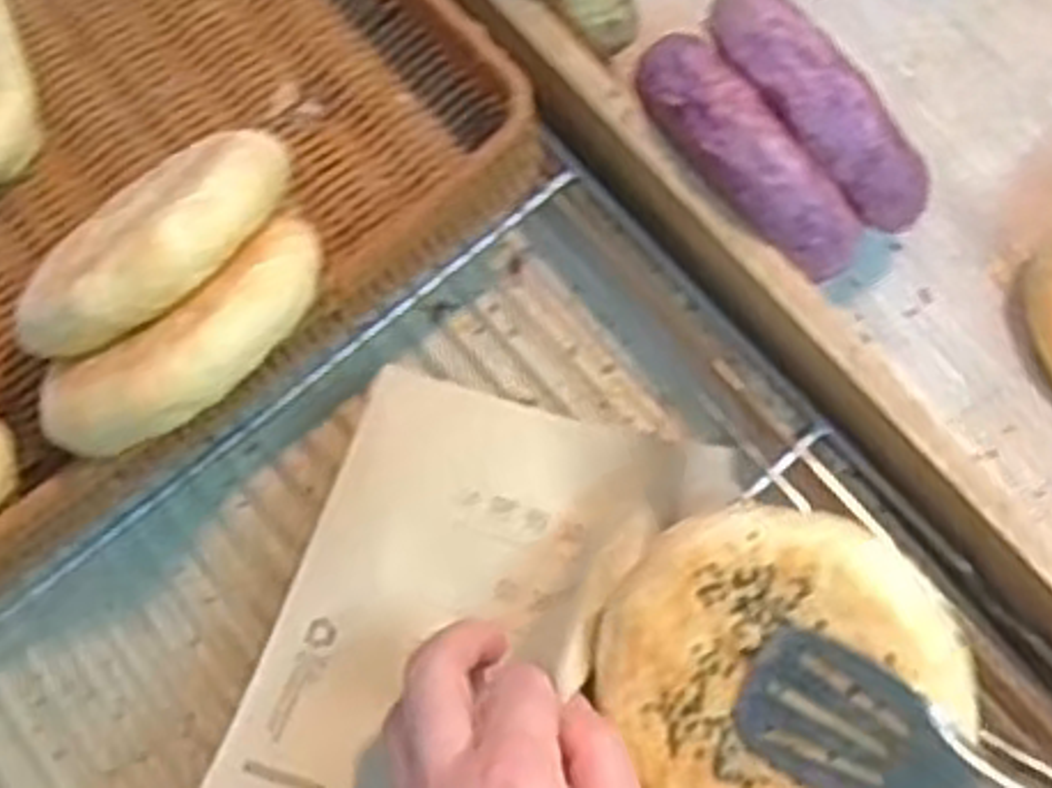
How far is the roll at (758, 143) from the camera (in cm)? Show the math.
Endpoints: (649, 47), (847, 267)
Physical span ~ 11.2 cm
Span in pixels = sqrt((847 - 649)**2 + (267 - 47)**2) = 296 px
Focal length ~ 1350 px
Depth = focal length * physical span / span in pixels = 1350 * 11.2 / 296 = 51.1 cm
